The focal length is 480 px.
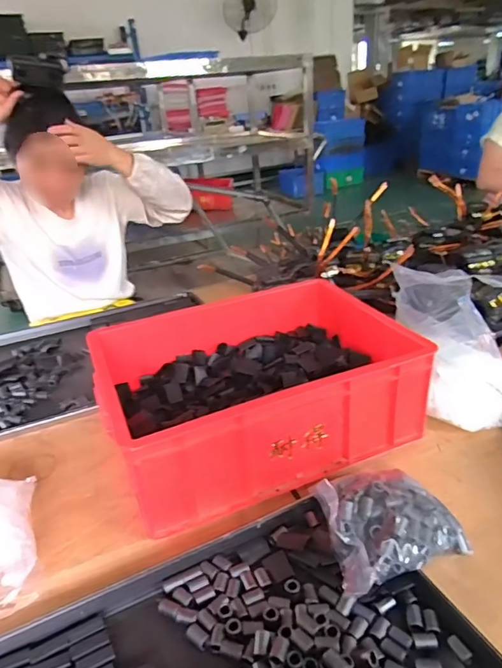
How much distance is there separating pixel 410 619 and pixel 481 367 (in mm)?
421

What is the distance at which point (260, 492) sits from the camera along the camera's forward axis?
0.586m

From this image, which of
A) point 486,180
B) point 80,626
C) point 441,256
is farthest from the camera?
point 486,180

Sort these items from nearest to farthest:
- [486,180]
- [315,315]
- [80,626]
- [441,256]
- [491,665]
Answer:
1. [491,665]
2. [80,626]
3. [315,315]
4. [441,256]
5. [486,180]

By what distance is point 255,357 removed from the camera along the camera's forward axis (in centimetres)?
78.8

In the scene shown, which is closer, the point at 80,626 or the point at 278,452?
the point at 80,626

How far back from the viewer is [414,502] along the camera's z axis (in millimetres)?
510

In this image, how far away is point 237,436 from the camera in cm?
54.2

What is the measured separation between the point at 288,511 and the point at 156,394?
285 millimetres

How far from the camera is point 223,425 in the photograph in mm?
529

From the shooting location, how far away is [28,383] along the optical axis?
33.74 inches

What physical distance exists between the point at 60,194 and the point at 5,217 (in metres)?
0.159

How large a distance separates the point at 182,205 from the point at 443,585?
1015mm

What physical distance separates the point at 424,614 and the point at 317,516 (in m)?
0.143

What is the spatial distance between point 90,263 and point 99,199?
0.603 ft

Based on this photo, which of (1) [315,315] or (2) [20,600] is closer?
(2) [20,600]

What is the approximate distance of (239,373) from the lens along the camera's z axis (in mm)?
750

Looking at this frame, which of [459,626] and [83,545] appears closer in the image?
[459,626]

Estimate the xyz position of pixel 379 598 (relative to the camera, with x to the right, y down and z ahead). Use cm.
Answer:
(12.3, 25.3, 46.4)

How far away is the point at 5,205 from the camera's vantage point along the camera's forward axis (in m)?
1.172

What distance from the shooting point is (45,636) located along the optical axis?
1.473ft

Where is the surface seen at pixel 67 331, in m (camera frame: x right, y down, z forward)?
(-0.408, -0.005, 1.075)

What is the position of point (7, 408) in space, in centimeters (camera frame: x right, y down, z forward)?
(-39.6, 12.0, 78.6)
